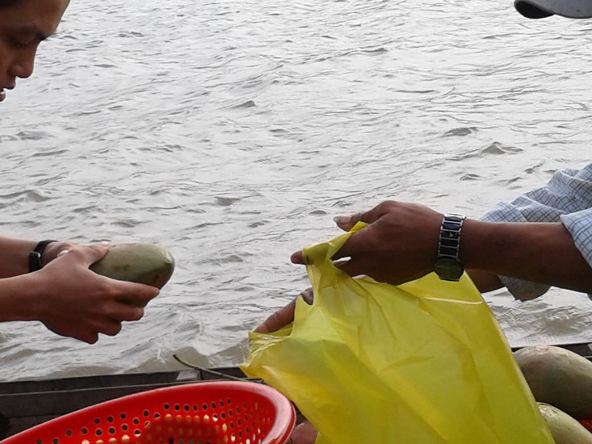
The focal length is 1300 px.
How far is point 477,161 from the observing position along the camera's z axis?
27.8ft

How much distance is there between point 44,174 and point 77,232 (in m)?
1.73

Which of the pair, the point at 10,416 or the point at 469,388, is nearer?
the point at 469,388

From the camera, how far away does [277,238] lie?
7.30 metres

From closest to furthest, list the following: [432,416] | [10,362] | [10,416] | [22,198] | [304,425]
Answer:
[432,416], [304,425], [10,416], [10,362], [22,198]

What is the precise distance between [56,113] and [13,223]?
13.0 ft

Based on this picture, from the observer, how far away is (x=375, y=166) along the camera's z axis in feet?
28.3

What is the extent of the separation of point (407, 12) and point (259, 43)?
2323 mm

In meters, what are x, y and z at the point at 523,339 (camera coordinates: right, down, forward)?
(0.97, 0.50, 5.59)

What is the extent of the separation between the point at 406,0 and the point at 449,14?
1.96m

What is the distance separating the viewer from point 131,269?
2.30 metres

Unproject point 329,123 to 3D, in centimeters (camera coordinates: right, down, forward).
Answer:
(27, -78, 1023)

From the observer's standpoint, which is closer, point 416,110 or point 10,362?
point 10,362

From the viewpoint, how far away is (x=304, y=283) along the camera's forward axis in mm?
6527

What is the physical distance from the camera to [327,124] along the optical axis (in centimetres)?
1018

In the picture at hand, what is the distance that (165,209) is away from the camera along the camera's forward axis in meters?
8.17

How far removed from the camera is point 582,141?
8660mm

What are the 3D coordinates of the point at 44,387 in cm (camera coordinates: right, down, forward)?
(-64, 42, 329)

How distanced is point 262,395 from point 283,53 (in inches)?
475

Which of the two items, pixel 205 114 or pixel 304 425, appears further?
pixel 205 114

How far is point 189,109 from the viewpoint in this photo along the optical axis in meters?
11.5

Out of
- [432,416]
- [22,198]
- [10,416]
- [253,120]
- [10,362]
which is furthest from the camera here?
[253,120]

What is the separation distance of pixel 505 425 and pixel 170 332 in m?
4.56
